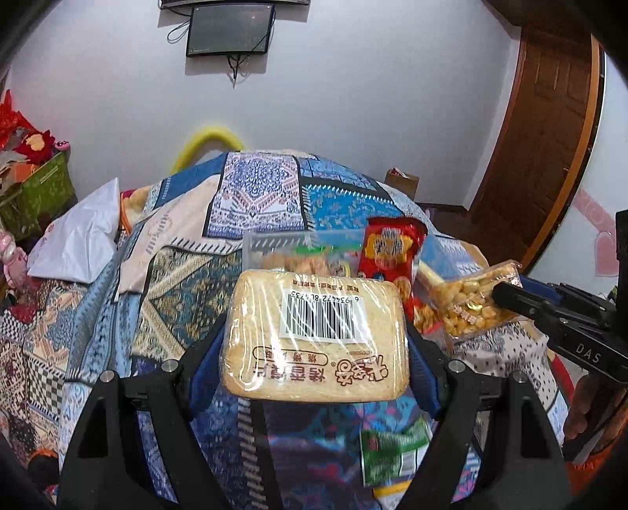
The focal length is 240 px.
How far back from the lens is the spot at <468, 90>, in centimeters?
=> The spot at <468, 90> sits about 117 cm away.
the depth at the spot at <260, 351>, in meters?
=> The camera is 0.08 m from the spot at <260, 351>.
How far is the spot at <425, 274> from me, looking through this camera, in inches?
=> 11 in or so.
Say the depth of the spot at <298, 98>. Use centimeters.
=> Depth: 107 cm.
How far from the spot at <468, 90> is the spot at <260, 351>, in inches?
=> Somewhere around 78 in.
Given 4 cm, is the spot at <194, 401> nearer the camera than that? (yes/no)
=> No
